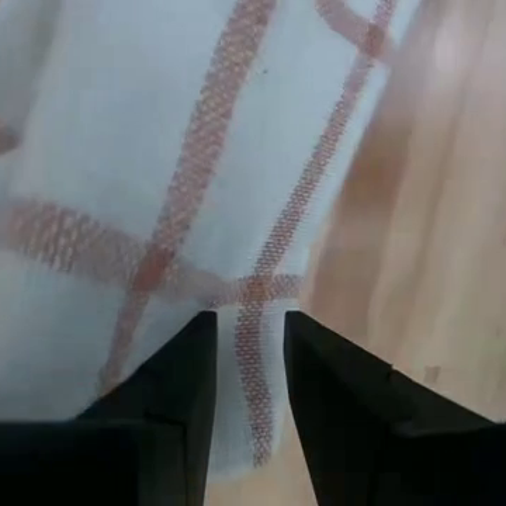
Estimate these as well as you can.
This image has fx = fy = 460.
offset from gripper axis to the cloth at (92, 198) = left by 3.6 cm, up by 3.4 cm
